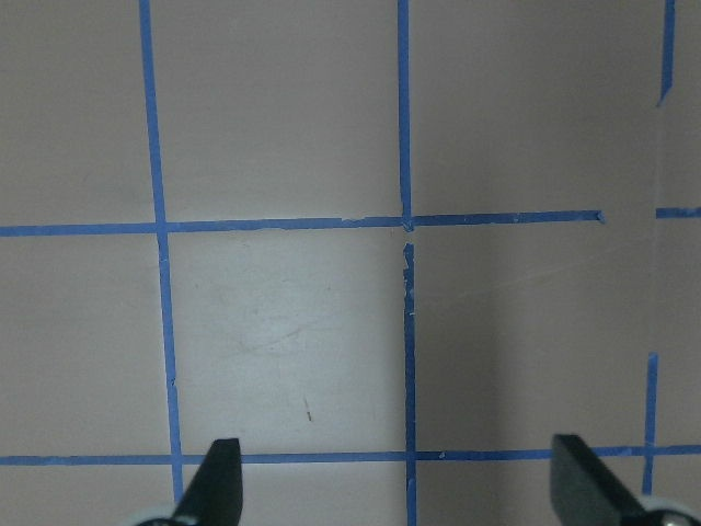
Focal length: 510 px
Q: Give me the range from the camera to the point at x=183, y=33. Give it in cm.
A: Roughly 47.2 cm from the viewpoint.
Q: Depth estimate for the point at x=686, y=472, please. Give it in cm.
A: Its depth is about 51.5 cm.
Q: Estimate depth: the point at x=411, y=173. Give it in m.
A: I'd say 0.484 m.
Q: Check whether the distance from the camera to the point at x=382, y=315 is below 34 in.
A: yes
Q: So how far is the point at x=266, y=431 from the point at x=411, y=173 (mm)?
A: 296 mm
